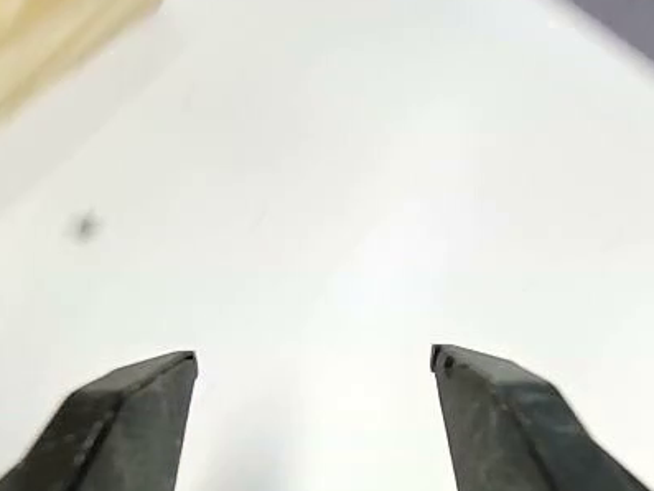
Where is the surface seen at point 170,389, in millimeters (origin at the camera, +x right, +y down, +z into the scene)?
(-28, 26, 87)

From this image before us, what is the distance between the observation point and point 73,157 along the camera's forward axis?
0.175 metres

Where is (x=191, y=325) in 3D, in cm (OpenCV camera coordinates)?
(-4.2, 2.5, 15.3)

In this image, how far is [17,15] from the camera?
182 mm

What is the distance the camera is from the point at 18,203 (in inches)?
6.27

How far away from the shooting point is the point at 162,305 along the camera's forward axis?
0.155 meters

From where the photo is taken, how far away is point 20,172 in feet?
0.543

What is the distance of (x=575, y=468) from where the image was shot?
0.057 m

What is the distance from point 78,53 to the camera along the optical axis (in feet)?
0.648

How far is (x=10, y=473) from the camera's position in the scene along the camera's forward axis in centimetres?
5.8

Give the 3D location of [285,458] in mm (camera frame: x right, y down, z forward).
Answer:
(-12, 61, 136)

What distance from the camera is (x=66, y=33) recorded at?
0.192 m
